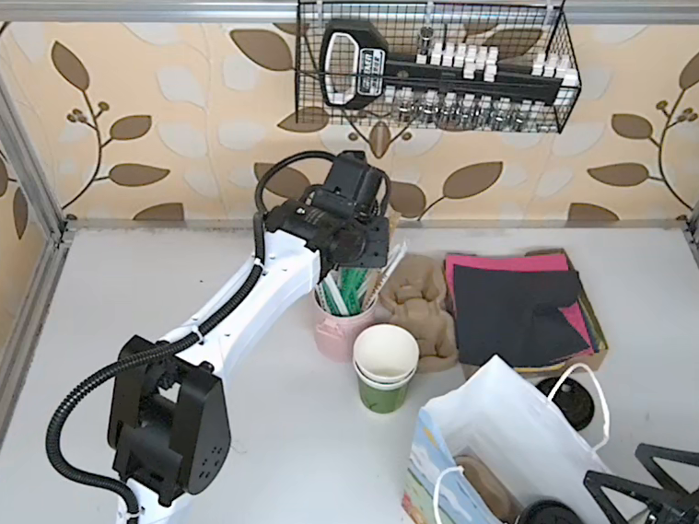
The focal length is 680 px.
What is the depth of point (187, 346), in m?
0.577
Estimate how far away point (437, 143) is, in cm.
112.7
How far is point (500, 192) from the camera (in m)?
1.206
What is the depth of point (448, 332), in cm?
101.5
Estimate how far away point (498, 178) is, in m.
1.185
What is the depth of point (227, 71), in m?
1.027
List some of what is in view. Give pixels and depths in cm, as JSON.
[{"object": "black tool in basket", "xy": [355, 67], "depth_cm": 85.5}]
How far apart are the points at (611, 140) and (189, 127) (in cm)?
69.4
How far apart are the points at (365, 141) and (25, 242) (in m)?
0.617
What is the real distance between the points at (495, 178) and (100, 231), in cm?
71.2
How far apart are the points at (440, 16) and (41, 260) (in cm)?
82.1
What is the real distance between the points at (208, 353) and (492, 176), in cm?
76.4
